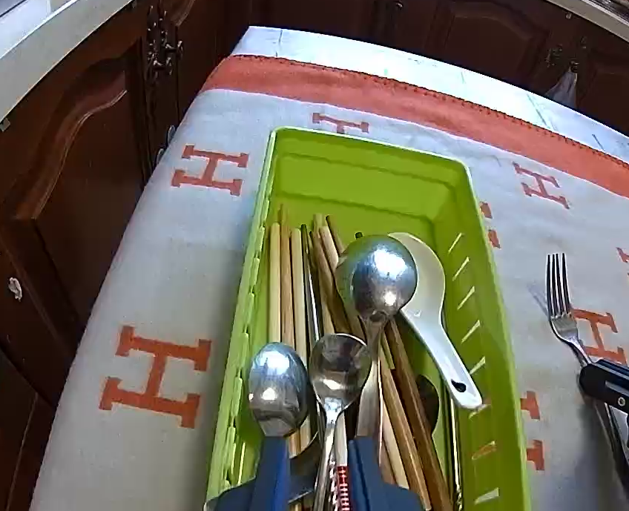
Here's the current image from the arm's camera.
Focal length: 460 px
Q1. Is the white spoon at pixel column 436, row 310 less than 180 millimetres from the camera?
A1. No

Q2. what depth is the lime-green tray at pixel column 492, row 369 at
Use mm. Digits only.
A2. 189

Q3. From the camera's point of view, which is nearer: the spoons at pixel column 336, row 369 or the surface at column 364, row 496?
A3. surface at column 364, row 496

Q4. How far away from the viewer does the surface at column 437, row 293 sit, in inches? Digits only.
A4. 9.4

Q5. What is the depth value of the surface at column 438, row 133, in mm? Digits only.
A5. 380

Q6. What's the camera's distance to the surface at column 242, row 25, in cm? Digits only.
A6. 89.1

